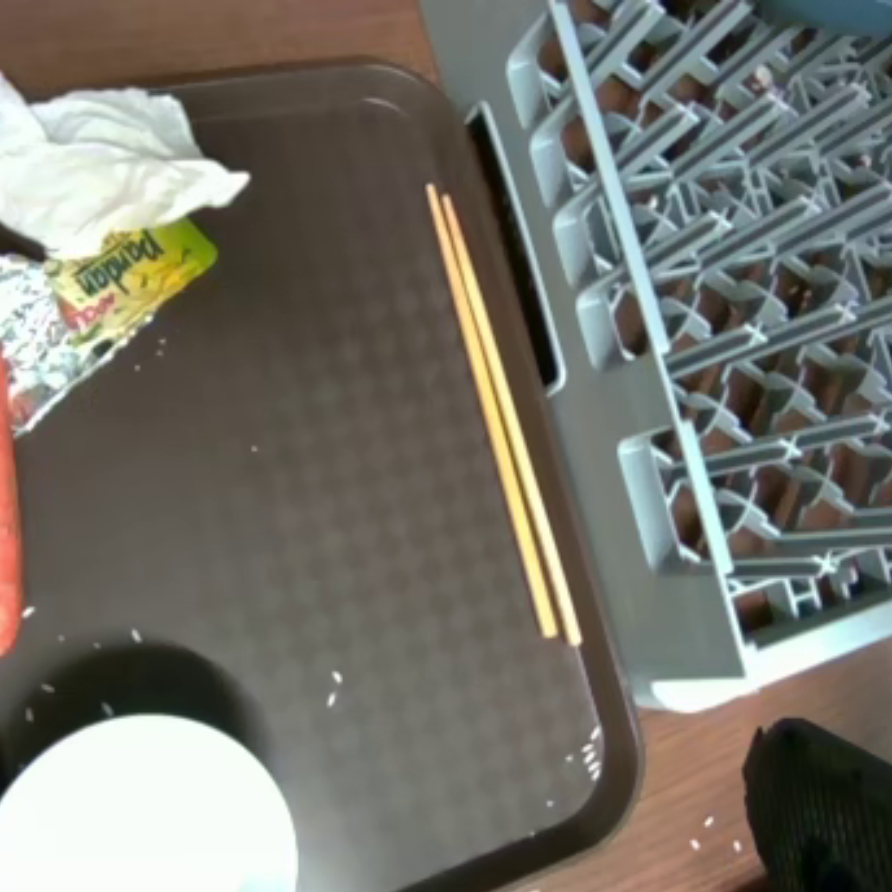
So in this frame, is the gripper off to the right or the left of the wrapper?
Right

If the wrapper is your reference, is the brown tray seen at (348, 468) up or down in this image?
Down

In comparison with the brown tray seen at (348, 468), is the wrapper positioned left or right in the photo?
Left

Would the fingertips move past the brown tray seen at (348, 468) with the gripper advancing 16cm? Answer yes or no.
No

